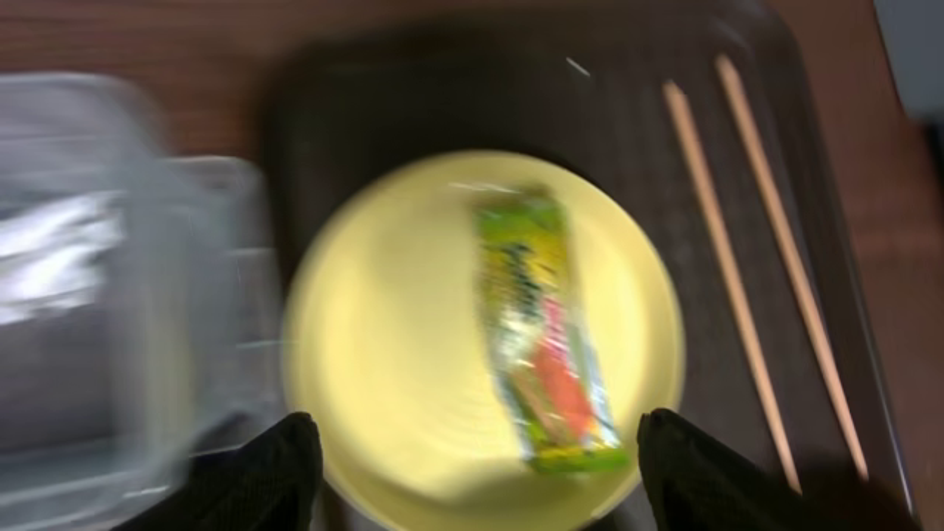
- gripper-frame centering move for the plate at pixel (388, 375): 4.2 centimeters left, 7.8 centimeters down
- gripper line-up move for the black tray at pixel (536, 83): 3.3 centimeters right, 4.8 centimeters up
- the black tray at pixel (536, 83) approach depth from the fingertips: 20.3 centimeters
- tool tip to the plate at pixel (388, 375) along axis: 11.6 centimeters
